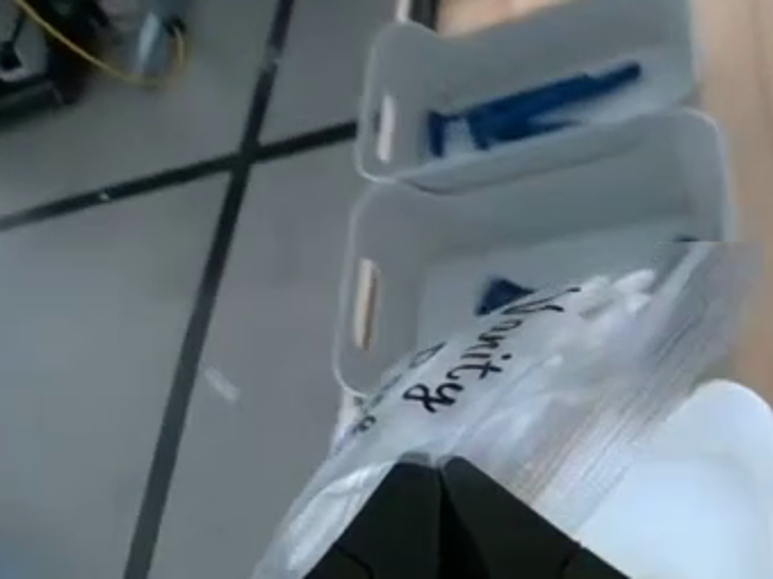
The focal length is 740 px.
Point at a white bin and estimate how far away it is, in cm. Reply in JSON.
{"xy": [562, 210], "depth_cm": 42.4}
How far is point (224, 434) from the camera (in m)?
1.630
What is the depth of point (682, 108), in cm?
35.6
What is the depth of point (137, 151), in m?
2.325
